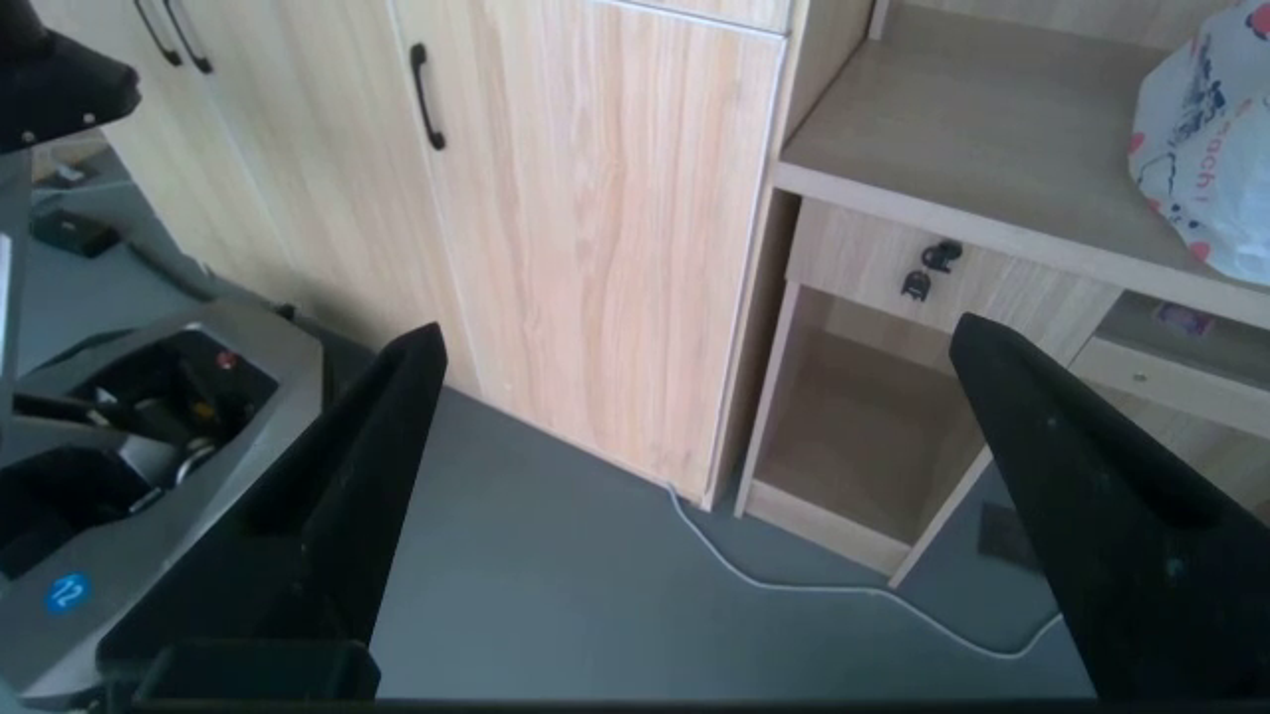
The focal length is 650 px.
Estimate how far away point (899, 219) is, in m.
0.590
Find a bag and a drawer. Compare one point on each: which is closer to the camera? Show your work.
Bag: at (1201, 121), depth ≈ 51.8 cm
Drawer: at (858, 250), depth ≈ 64.2 cm
Comparison: 51.8 < 64.2
Closer to the camera: bag
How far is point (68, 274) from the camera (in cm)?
137.6
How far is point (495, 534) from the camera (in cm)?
107.1
